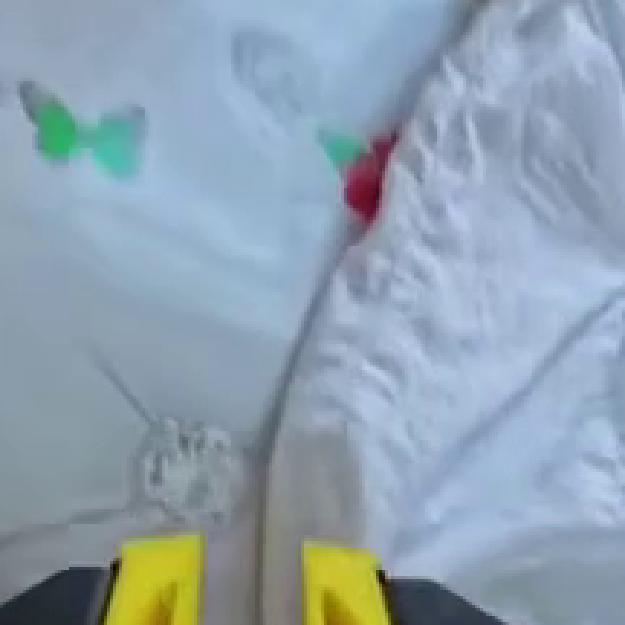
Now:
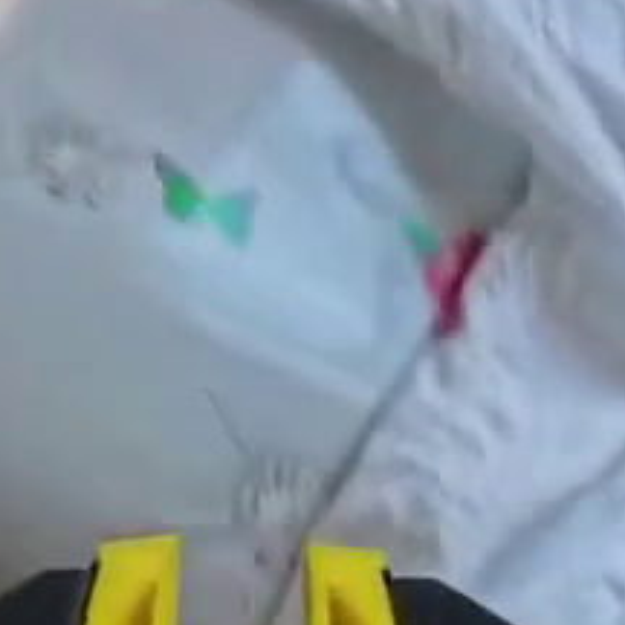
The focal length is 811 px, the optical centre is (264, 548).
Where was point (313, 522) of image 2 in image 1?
[238, 492]
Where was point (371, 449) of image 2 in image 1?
[292, 396]
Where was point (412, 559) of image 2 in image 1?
[342, 508]
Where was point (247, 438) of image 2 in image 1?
[145, 400]
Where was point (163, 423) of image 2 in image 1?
[51, 394]
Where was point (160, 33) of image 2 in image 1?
out of view
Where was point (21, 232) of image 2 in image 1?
out of view
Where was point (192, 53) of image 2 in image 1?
out of view
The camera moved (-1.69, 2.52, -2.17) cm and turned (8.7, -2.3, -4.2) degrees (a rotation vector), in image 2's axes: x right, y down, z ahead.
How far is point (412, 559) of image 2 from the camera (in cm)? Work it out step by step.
Same point in image 1: (342, 508)
Lens distortion: small
Without the rotation = (342, 508) rotated by (-8.7, 2.3, 4.2) degrees = (374, 639)
Parallax in y = 639 - 559 = 80 px
Pixels from centre = 639 - 548 = 91 px
Depth = (focal length * move down - pixels from centre * move ahead) / parallax = (811 * 2.52 - 91 * (-2.17)) / 80 = (2043.72 - (-197.47)) / 80 = 2241.19 / 80 = 28.0 cm
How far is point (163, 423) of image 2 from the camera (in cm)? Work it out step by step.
Same point in image 1: (51, 394)
Lens distortion: too large to triangulate
Estimated depth ~ 24.5 cm
